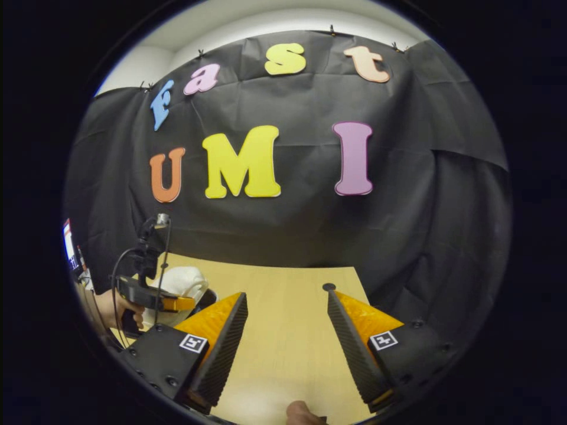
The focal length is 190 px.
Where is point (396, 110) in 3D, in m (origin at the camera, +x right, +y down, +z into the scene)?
(0.489, -0.527, 0.633)

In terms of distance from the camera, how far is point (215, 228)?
2.795 feet

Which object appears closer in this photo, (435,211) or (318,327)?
(318,327)

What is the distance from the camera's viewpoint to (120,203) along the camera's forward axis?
34.62 inches

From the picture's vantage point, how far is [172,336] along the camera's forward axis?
0.064 m

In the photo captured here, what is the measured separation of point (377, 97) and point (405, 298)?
1.208 meters

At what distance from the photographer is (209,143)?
30.72 inches

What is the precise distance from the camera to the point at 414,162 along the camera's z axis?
0.697 metres

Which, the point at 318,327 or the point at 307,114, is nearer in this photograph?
the point at 318,327

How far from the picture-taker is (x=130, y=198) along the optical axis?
37.19 inches

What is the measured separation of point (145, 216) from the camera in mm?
936

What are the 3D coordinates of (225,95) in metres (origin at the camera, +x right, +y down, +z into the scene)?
(-0.263, -0.632, 0.724)

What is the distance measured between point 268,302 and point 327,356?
1.040 ft

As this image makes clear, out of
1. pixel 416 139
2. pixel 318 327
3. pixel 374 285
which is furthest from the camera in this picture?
pixel 374 285

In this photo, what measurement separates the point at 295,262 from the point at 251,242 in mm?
223

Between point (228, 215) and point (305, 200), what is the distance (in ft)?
1.114

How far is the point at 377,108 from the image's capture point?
0.633 m

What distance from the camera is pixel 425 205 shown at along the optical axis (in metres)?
0.734

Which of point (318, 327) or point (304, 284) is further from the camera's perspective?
point (304, 284)

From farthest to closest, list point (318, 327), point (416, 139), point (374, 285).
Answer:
point (374, 285) > point (416, 139) > point (318, 327)

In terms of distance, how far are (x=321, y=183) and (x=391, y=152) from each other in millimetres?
350

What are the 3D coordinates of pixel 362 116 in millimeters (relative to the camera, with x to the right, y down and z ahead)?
(314, -449, 652)

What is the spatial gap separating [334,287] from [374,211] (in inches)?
15.59
